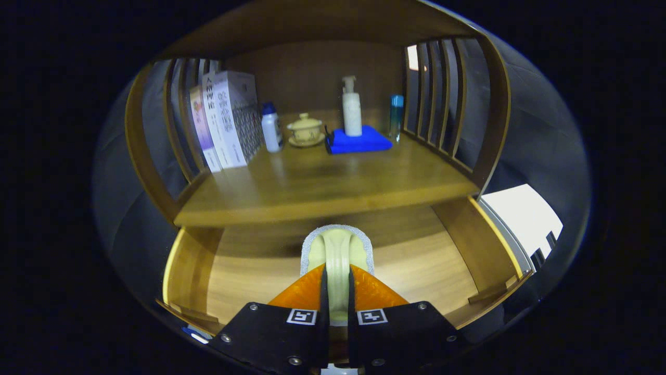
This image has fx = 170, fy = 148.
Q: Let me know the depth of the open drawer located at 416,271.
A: Somewhere near 23.2 centimeters.
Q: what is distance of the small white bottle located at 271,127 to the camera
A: It's 32.2 centimeters away.
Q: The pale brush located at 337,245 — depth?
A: Looks like 14.9 centimeters.
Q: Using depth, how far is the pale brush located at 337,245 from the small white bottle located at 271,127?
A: Looks like 31.2 centimeters.
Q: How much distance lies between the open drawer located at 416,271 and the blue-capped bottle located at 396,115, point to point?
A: Straight line: 39.9 centimeters.
